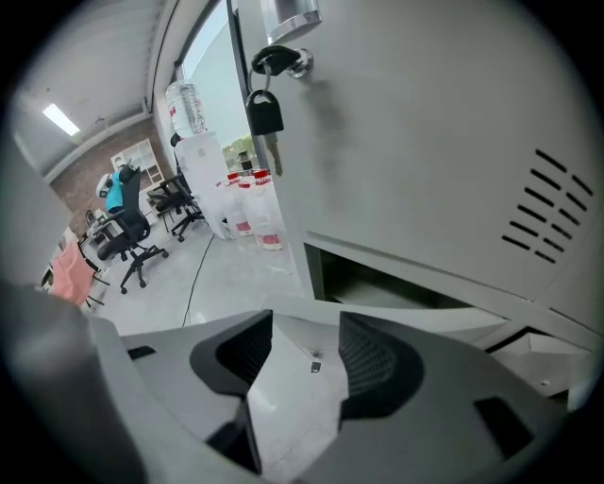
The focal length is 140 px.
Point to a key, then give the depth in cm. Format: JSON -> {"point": [264, 115], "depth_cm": 6.3}
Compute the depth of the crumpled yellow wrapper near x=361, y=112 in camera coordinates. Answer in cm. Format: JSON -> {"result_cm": null}
